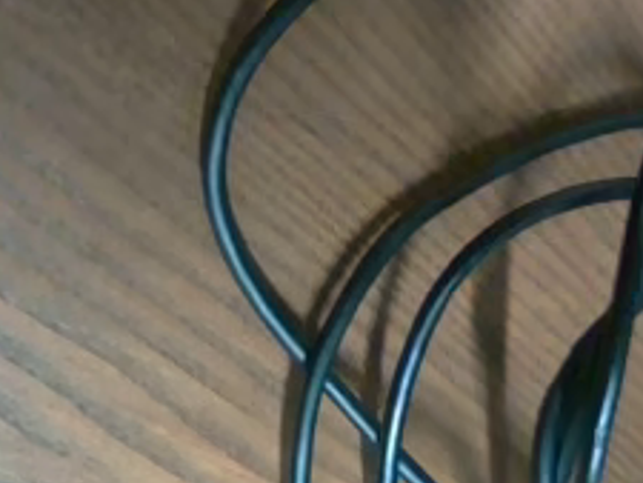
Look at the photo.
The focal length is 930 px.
Question: Compare the surface at [587, 284] with the surface at [255, 441]: which one is closer to the camera?
A: the surface at [587, 284]
B: the surface at [255, 441]
Answer: B: the surface at [255, 441]

Question: Which one is less deep in the scene, the surface at [144, 404] or the surface at [538, 221]?
A: the surface at [144, 404]
B: the surface at [538, 221]
Answer: A: the surface at [144, 404]

Question: Of the surface at [504, 264] and the surface at [70, 72], which has the smaller depth?
A: the surface at [504, 264]
B: the surface at [70, 72]
Answer: B: the surface at [70, 72]

